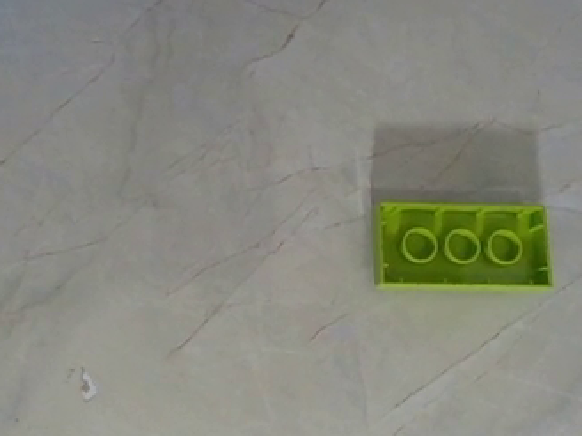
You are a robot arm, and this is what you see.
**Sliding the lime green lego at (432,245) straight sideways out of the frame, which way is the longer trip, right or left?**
left

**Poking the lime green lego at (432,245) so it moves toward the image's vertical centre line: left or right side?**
right

